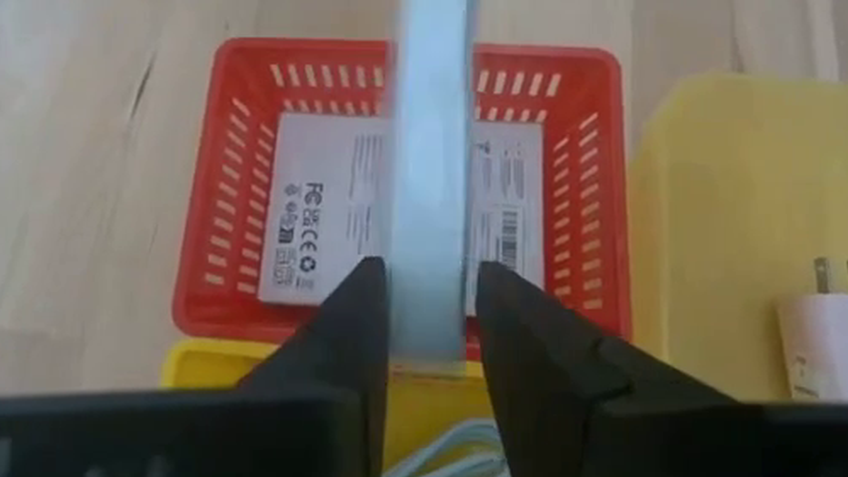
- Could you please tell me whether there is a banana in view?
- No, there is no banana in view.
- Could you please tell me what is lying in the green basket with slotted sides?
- The slotted basket is red, and a white printed box lies in it.
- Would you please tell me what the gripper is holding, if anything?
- The gripper is holding a long, pale blue-white object.
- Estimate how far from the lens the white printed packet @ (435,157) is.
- Around 11.0 cm
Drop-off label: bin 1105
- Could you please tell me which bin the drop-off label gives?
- Bin 1105
